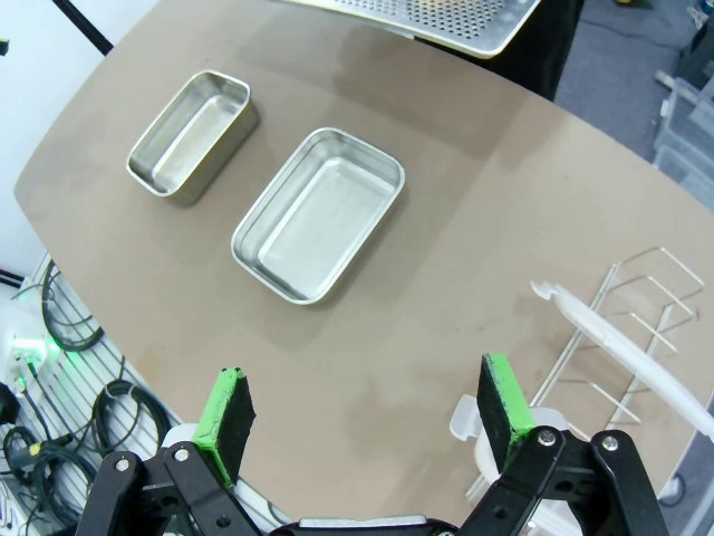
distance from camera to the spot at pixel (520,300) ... 40.9 cm
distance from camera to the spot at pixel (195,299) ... 47.7 cm
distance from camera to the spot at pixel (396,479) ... 38.8 cm
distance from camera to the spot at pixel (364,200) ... 46.8 cm
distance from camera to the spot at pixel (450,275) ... 43.0 cm
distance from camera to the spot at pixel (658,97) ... 134.0 cm
